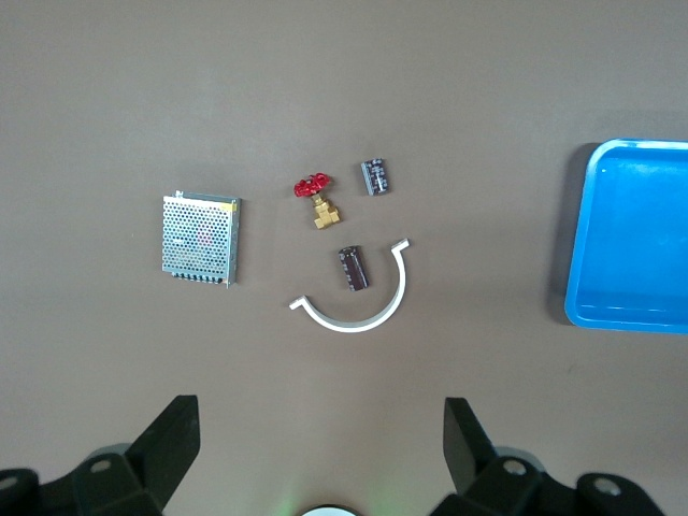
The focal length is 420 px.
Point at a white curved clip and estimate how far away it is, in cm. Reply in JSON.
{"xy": [326, 321], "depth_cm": 62.5}
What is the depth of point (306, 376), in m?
0.667
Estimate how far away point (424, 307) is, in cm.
63.5
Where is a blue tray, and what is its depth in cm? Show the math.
Position in the image: (629, 263)
Edge pixels: (626, 140), (626, 329)
Apparent span = 329 − 140 = 189 px
Actual span ≈ 26.3 cm
Distance = focal length × actual span ÷ apparent span = 420 × 26.3 ÷ 189 = 58.4 cm
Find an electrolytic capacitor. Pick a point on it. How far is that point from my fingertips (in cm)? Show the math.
Where the fingertips would meet: at (321, 420), depth ≈ 16.4 cm
Electrolytic capacitor: at (349, 255), depth ≈ 60.1 cm
Ahead = object depth − fingertip depth = 60.1 − 16.4 = 43.7 cm
Right of the fingertips ≈ 1.4 cm
Down from the fingertips ≈ -7.3 cm
Distance = √(ahead² + right² + down²) = √(43.7² + 1.4² + (-7.3)²) = 44.3 cm
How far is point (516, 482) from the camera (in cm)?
9.9
